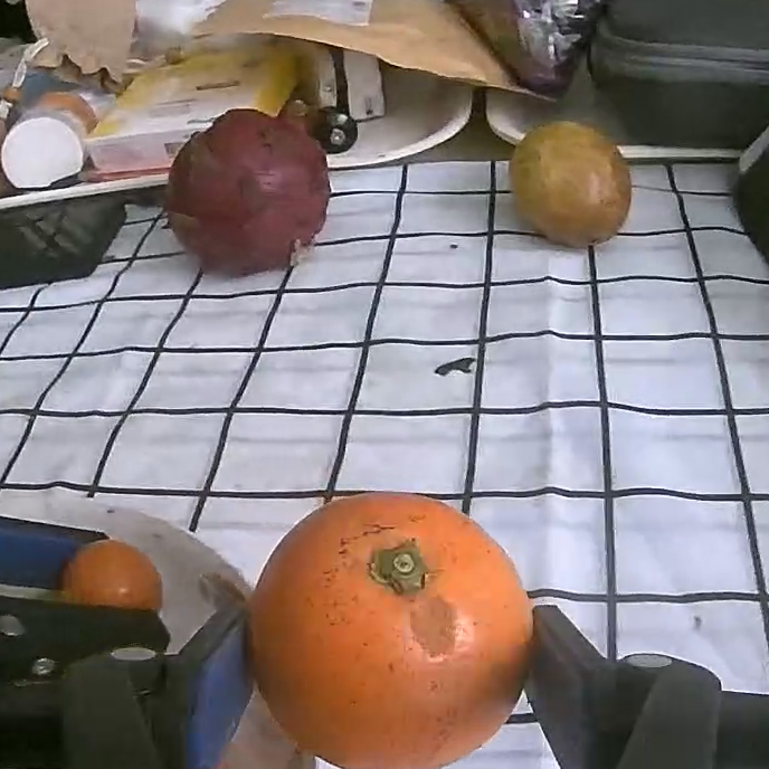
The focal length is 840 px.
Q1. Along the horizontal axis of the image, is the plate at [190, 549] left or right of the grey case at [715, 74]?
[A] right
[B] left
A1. B

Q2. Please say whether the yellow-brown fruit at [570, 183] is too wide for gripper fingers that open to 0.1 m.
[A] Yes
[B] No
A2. B

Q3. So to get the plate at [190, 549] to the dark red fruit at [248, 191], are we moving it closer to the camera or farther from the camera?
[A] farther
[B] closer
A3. A

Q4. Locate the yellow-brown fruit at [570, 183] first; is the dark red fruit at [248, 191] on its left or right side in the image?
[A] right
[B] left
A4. B

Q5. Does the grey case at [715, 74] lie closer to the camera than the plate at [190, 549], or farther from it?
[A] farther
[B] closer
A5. A

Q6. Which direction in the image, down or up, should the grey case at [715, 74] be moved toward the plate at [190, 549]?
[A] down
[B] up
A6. A

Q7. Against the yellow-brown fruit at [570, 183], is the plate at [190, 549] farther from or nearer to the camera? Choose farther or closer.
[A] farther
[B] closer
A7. B

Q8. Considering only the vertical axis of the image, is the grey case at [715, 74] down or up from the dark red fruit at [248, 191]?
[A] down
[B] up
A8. B

